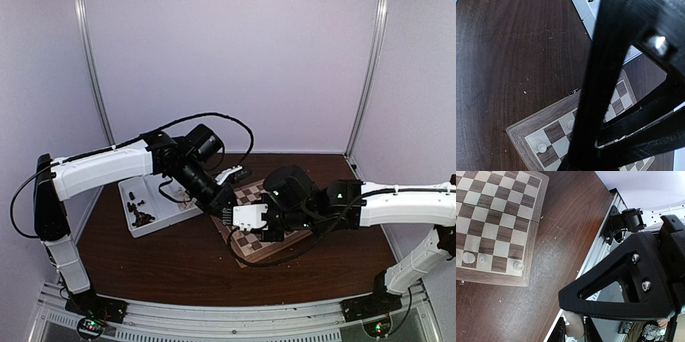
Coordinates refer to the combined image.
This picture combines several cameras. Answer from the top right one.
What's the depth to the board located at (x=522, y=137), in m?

approximately 0.231m

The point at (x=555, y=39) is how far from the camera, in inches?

approximately 12.4in

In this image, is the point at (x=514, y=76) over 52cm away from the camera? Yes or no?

no

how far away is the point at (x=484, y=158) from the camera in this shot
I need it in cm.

approximately 21.6cm

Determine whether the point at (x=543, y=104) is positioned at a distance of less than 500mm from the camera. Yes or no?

yes

